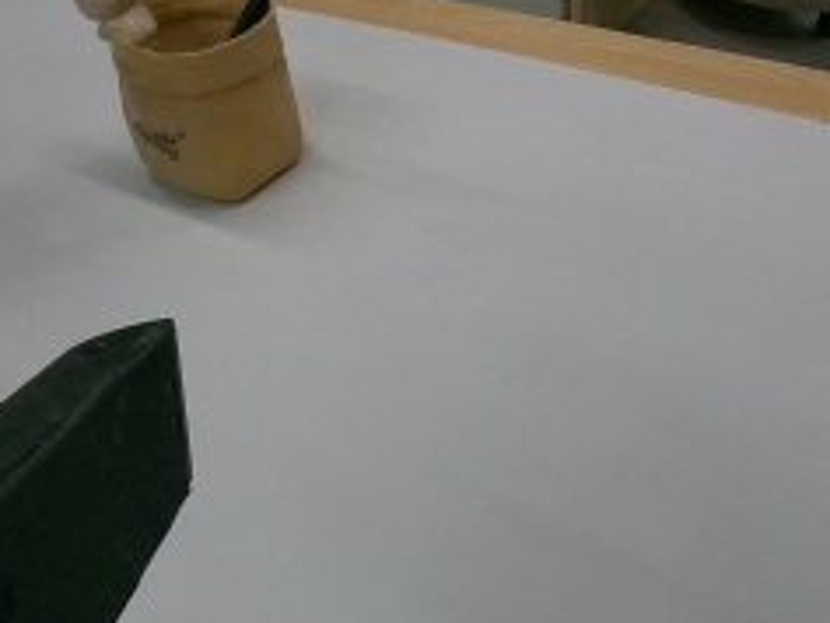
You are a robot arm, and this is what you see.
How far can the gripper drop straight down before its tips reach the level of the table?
About 12.7 cm.
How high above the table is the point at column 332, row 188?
About 0.0 cm.
